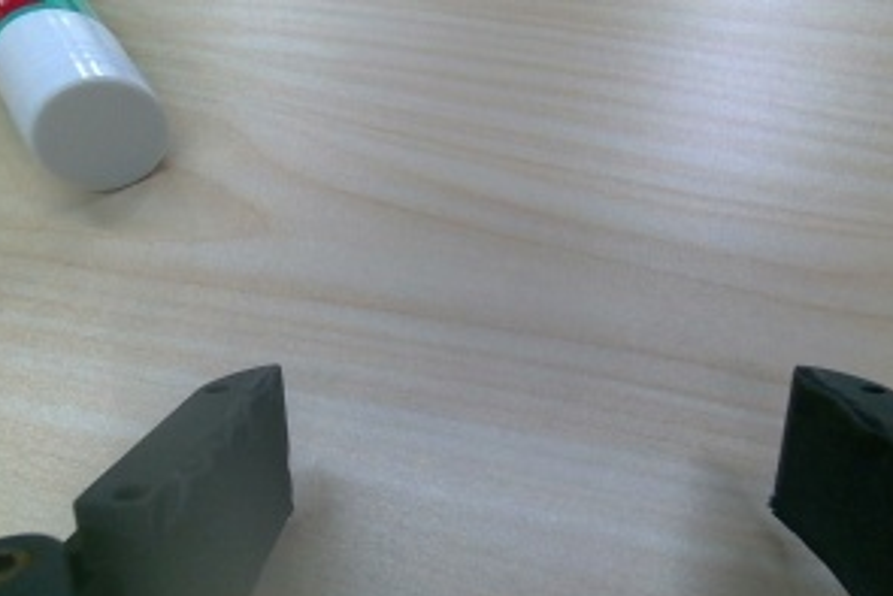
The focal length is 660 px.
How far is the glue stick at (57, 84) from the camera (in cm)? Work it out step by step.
Real span ≈ 2.4 cm
Edges: (10, 109), (123, 52)
Span in the image = √((123 - 10)² + (109 - 52)²) = 127 px
Distance from the camera = focal length · real span / span in the image = 660 · 2.4 / 127 = 12.5 cm
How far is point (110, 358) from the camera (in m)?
0.121
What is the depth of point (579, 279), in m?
0.134
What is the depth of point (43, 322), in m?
0.124
